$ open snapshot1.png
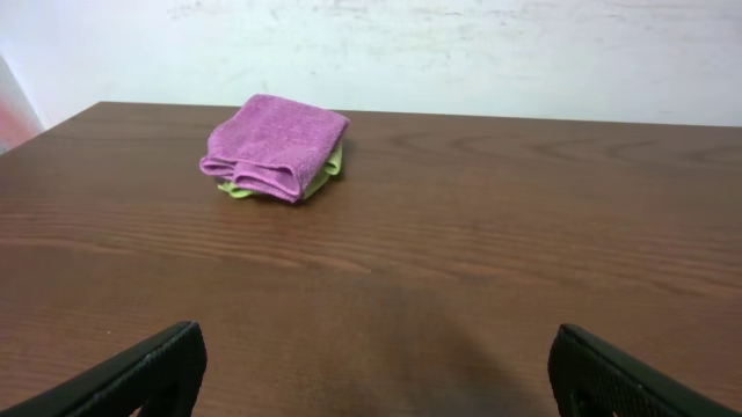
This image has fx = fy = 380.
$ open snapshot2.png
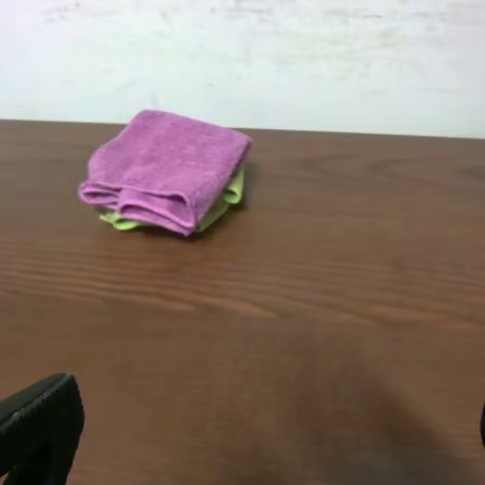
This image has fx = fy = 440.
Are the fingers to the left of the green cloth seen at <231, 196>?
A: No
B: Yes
A
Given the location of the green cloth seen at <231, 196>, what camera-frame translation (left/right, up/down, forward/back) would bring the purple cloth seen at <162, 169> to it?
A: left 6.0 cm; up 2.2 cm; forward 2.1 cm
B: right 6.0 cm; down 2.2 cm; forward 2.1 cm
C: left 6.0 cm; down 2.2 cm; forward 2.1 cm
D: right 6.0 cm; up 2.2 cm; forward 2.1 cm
B
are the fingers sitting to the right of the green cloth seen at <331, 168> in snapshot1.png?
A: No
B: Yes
B
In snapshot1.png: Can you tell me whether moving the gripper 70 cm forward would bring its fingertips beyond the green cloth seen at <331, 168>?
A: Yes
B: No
A
